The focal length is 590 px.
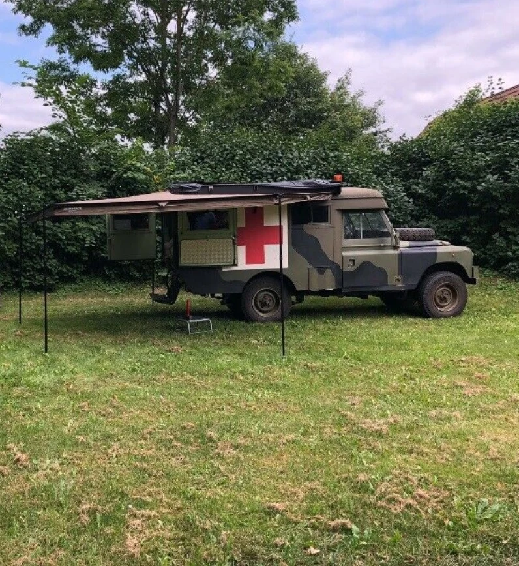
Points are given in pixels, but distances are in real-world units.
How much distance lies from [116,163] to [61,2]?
22.9 feet

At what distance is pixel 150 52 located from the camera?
17109mm

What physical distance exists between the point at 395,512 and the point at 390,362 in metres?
3.25

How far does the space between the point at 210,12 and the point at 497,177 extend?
963 cm

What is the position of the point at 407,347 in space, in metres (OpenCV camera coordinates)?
(1.72, 0.75, 6.87)

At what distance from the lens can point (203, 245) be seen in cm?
815

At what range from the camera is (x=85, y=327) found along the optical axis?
8398mm

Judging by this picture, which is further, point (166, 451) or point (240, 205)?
point (240, 205)

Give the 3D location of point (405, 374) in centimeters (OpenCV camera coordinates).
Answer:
(141, 88, 569)

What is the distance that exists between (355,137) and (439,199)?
12.3m

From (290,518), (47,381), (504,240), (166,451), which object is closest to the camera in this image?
(290,518)

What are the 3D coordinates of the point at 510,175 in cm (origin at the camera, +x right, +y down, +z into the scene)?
(513, -219, 1209)

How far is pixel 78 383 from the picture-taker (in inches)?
215

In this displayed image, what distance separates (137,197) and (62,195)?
17.0ft

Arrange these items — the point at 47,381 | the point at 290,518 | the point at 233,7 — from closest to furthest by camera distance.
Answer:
the point at 290,518
the point at 47,381
the point at 233,7

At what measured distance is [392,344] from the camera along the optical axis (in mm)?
7016

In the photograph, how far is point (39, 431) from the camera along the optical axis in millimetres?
4184

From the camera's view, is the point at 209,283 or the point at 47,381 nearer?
the point at 47,381

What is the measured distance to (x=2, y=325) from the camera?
8570mm

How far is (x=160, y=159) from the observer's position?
1298 cm

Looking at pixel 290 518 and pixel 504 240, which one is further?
pixel 504 240

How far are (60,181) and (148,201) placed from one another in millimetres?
6632

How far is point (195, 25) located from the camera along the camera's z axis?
17094 millimetres
